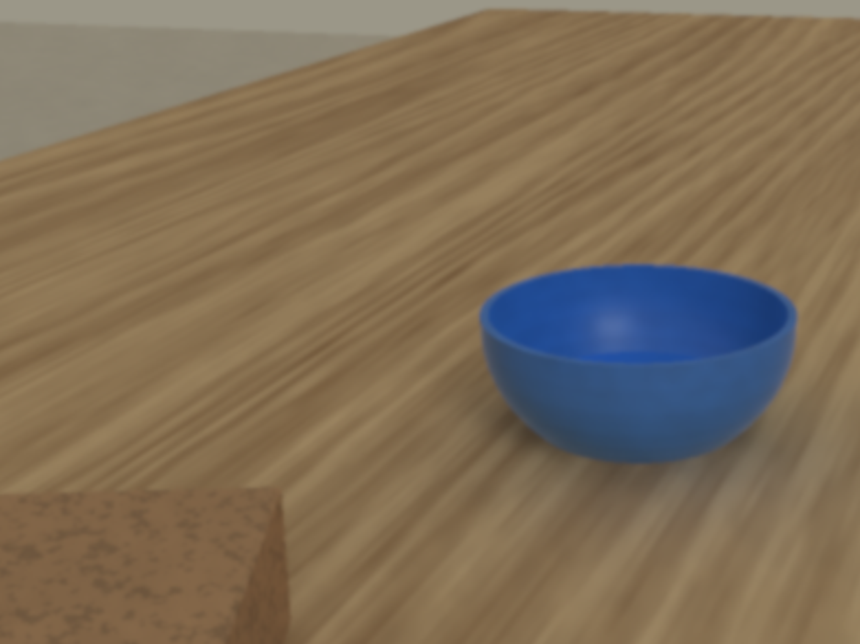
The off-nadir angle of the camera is 71°.
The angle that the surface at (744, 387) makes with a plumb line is 11°.
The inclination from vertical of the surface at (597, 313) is 17°.
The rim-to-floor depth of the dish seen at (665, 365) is 1.9 centimetres.
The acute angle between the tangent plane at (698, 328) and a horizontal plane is 67°.
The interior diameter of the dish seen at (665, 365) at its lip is 6.5 centimetres.
